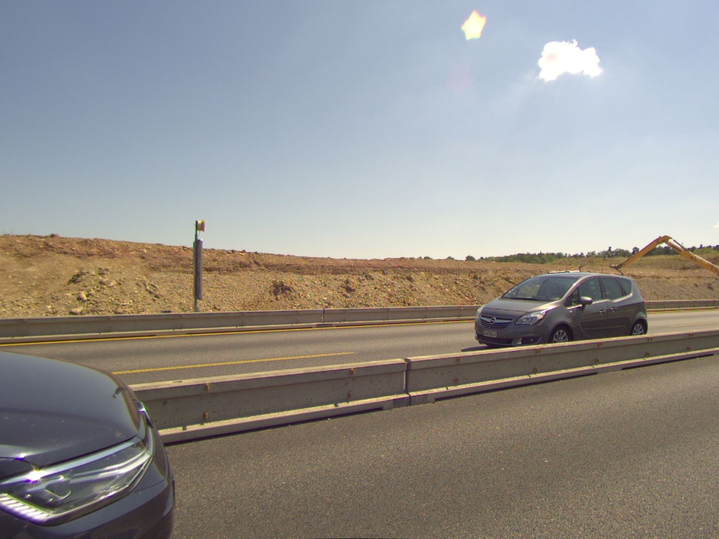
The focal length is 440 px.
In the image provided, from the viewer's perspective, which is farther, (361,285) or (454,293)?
(454,293)

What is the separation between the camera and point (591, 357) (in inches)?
278

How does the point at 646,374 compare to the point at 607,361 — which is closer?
the point at 646,374

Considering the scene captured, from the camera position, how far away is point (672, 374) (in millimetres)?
6764

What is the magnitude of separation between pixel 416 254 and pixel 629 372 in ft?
151

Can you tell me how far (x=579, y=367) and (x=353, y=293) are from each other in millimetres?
13258

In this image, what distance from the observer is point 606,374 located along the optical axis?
6.73 m

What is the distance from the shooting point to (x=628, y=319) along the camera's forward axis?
30.7 feet

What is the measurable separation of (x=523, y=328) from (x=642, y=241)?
73.1m

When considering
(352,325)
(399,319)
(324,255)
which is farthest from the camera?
(324,255)

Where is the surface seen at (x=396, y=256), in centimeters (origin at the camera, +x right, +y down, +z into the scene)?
(427, -138, 5052)

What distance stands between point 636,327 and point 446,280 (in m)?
13.6

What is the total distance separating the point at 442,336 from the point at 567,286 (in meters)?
3.06

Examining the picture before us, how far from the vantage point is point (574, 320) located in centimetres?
839

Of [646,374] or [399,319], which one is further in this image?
[399,319]

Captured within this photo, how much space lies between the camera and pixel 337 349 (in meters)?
8.36

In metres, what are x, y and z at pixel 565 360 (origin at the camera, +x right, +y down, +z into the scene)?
(3.14, 1.34, 6.73)

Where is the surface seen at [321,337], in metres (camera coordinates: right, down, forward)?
(-0.85, 1.45, 9.80)

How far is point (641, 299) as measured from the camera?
31.4ft

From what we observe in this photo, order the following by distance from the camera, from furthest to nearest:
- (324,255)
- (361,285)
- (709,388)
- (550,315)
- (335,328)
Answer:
(324,255) > (361,285) > (335,328) > (550,315) > (709,388)

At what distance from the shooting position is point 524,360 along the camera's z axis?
625 cm

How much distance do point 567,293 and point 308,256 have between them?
35.3m

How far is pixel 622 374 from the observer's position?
6640 mm
